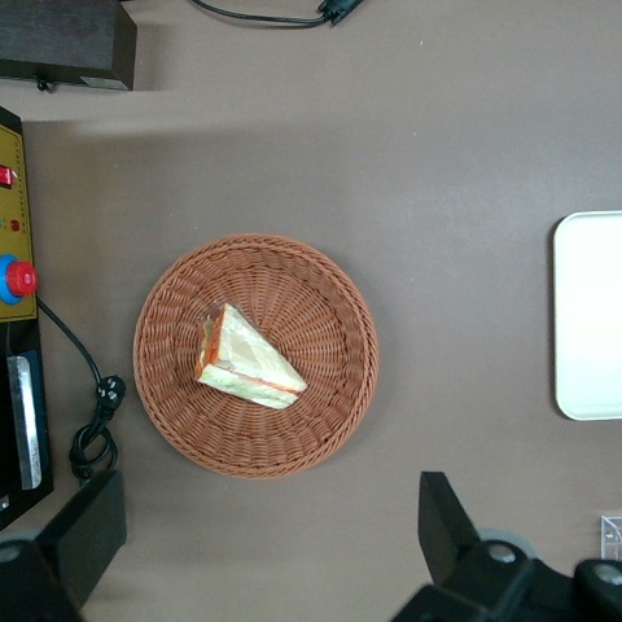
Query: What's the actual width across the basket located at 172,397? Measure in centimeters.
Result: 29.0
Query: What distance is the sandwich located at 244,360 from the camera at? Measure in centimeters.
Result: 54.6
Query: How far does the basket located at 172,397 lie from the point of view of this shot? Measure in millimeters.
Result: 629
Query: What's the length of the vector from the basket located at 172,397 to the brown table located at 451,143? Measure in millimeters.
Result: 474
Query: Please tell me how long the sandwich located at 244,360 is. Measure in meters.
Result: 0.134
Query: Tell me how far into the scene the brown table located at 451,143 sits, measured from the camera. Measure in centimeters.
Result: 63.1
